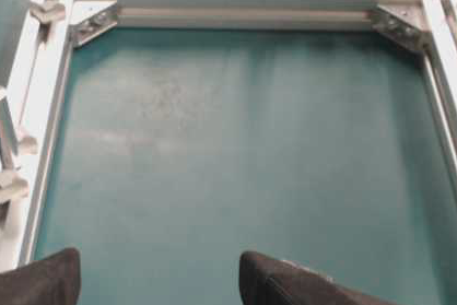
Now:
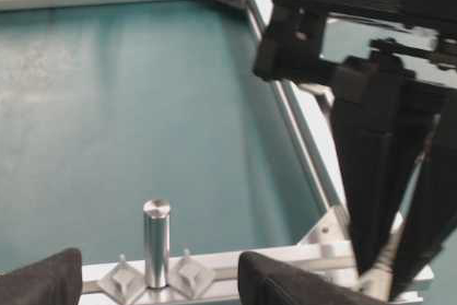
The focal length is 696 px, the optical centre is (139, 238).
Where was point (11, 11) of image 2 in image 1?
[151, 29]
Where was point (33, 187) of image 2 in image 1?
[158, 262]
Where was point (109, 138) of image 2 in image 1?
[249, 208]
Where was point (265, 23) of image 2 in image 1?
[446, 83]
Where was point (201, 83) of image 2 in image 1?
[361, 147]
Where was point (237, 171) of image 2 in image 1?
[396, 271]
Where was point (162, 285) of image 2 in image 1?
out of view
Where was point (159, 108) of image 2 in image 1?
[308, 175]
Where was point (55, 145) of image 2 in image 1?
[186, 211]
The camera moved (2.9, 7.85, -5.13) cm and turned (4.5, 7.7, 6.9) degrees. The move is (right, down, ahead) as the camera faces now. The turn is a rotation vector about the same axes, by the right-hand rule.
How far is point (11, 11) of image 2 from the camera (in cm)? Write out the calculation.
Match in image 1: (151, 29)
Lens distortion: small
Corrected for the turn = (151, 29) rotated by (-4.5, -7.7, -6.9) degrees = (36, 91)
Shift in y = 91 - 11 = 80 px
Pixels from centre = 91 - 238 = -147 px
Depth = (focal length × move down - pixels from centre × move ahead) / shift = (696 × 7.85 - (-147) × (-5.13)) / 80 = (5463.6 - 754.11) / 80 = 4709.49 / 80 = 58.9 cm
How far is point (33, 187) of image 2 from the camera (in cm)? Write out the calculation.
Match in image 1: (158, 262)
Lens distortion: small
Corrected for the turn = (158, 262) rotated by (-4.5, -7.7, -6.9) degrees = (70, 320)
Shift in y = 320 - 187 = 133 px
Pixels from centre = 320 - 238 = 82 px
Depth = (focal length × move down - pixels from centre × move ahead) / shift = (696 × 7.85 - 82 × (-5.13)) / 133 = (5463.6 - (-420.66)) / 133 = 5884.26 / 133 = 44.2 cm
